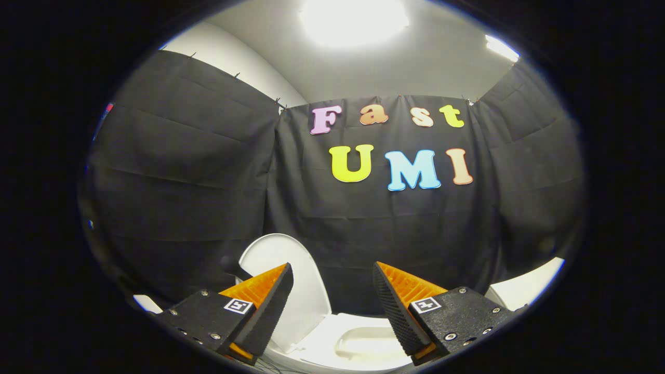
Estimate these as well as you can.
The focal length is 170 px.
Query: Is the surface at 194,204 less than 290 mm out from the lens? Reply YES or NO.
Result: NO
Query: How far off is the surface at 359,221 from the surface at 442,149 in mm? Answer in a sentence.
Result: The distance from the surface at 442,149 to the surface at 359,221 is 874 mm.
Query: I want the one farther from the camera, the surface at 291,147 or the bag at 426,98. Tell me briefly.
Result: No bag in view, so I can't say.
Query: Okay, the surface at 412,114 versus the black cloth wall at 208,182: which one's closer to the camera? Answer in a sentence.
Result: Between the surface at 412,114 and the black cloth wall at 208,182, the one more in the foreground is the black cloth wall at 208,182.
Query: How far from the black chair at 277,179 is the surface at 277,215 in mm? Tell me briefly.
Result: I can't see the black chair here.
